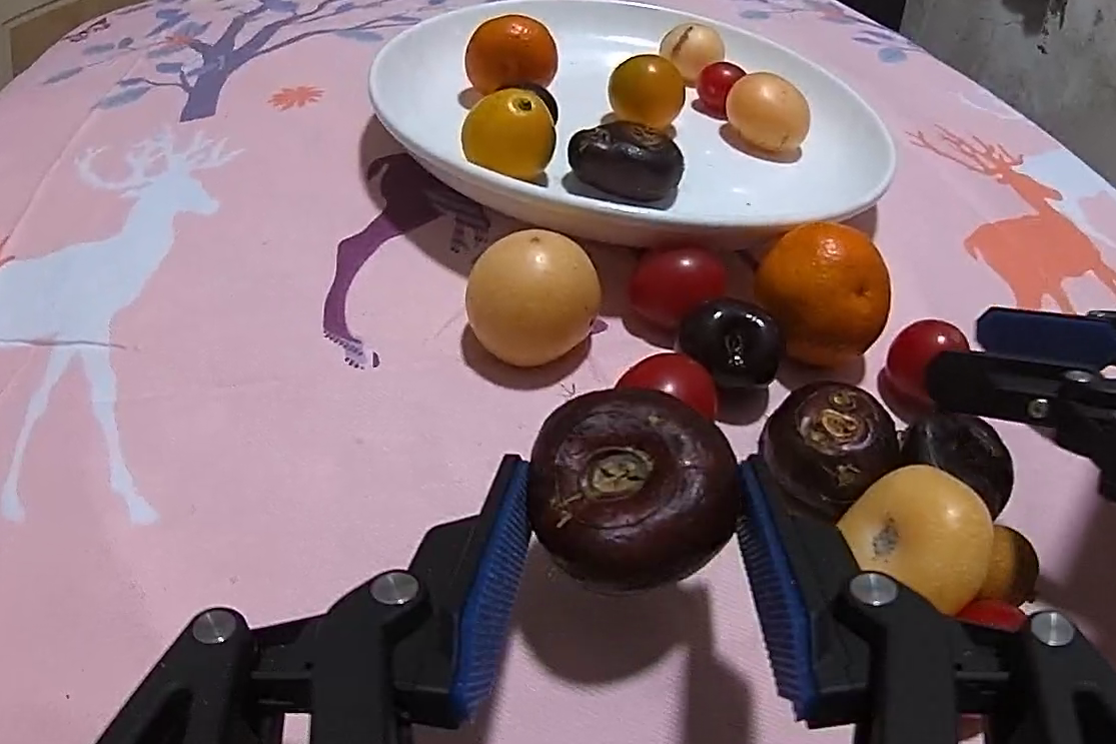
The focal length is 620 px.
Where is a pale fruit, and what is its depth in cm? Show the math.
Position in the image: (531, 300)
Opposite edges: (471, 327), (593, 266)
Size in the image = √((593 − 471)² + (327 − 266)²) = 136 px
True size ≈ 4.0 cm
Depth = focal length × true size ÷ size in the image = 620 × 4.0 ÷ 136 = 18.2 cm
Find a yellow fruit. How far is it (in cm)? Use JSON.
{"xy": [509, 133], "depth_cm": 21.8}
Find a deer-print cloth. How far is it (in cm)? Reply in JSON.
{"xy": [187, 368], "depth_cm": 16.1}
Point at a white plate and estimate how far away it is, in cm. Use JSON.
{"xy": [732, 196], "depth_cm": 26.2}
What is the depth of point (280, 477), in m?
0.144
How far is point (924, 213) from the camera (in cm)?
29.9
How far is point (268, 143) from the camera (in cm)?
26.0
